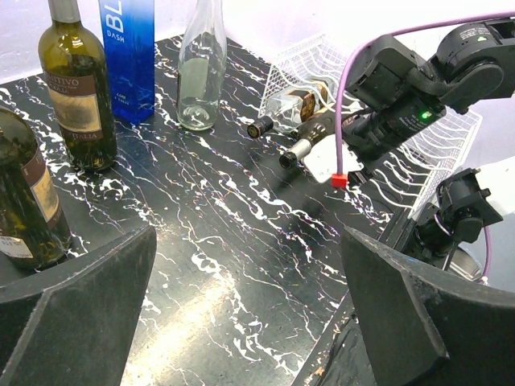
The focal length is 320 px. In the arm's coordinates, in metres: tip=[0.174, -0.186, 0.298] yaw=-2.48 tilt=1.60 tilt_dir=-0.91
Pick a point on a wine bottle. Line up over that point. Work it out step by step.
Wine bottle: pixel (35, 231)
Spot straight below the gripper: (190, 372)
Offset right in the image ≈ -0.187 m
Offset up in the image ≈ 0.108 m
Image right, in the arm's axes = (cos(yaw), sin(yaw)) = (cos(-2.48), sin(-2.48)) = (-0.789, -0.614)
Image up, in the arm's axes = (-sin(yaw), cos(yaw)) = (0.614, -0.789)
Move = offset right × image right + offset up × image up = -0.187 × (-0.789, -0.614) + 0.108 × (0.614, -0.789) = (0.214, 0.030) m
Target = tip + move = (0.174, -0.186) + (0.214, 0.030) = (0.388, -0.156) m
Distance to move = √(0.214² + 0.030²) = 0.216 m
Lined up already (within 0.02 m)? 0.216 ≥ 0.02, so no
